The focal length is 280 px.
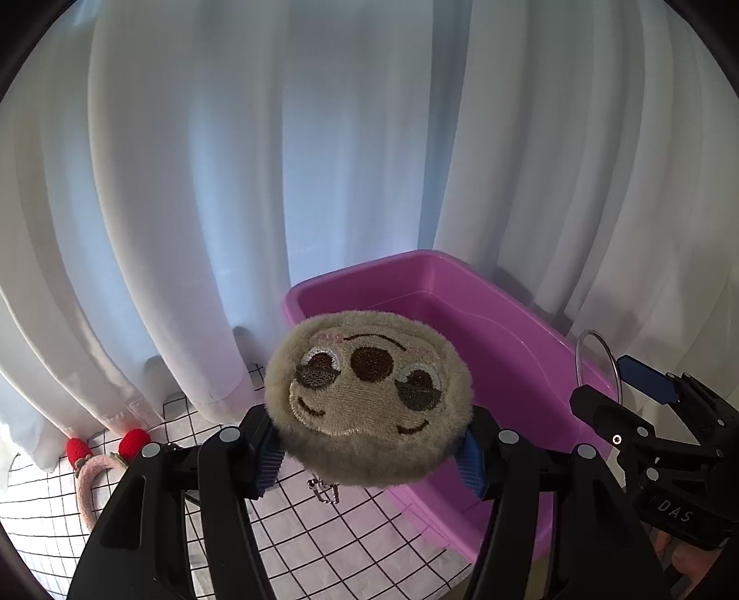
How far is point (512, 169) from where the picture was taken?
1.094ft

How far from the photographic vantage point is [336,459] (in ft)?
0.236

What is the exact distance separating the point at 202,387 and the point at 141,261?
0.173 metres

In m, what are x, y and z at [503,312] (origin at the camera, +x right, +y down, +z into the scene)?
(0.176, 0.005, 0.343)

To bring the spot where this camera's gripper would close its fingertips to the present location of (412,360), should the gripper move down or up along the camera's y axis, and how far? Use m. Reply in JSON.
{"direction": "up", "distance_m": 0.018}

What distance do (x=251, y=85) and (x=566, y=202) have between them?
399 mm

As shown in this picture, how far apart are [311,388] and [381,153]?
30.1 cm

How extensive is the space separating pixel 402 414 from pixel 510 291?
17.56 inches

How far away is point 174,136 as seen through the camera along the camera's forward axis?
161 millimetres

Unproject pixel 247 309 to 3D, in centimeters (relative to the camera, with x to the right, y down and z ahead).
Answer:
(-16.4, 0.1, 35.7)

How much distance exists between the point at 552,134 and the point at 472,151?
13.5 centimetres

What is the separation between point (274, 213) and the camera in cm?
24.8

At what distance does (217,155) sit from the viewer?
210mm

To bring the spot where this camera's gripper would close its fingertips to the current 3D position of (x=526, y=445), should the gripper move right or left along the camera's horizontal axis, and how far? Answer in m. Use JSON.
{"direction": "right", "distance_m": 0.047}

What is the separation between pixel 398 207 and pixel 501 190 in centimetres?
15.3

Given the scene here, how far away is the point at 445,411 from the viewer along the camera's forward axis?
0.261ft

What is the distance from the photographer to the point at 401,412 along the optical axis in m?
0.076

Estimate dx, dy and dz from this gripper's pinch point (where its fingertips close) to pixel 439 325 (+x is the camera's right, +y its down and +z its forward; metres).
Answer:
(0.113, -0.008, 0.313)

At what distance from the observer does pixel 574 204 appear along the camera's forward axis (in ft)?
0.833

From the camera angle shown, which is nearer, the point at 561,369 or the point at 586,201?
the point at 586,201

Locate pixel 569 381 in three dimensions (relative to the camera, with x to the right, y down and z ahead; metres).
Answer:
(0.244, 0.089, 0.274)

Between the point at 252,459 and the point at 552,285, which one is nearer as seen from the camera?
the point at 252,459

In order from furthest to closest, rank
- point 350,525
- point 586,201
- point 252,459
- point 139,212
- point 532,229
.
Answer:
point 532,229
point 350,525
point 586,201
point 139,212
point 252,459

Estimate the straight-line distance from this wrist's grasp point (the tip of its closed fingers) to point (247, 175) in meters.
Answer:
0.209

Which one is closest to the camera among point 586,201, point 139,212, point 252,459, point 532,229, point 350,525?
point 252,459

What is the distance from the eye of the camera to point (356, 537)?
0.257 meters
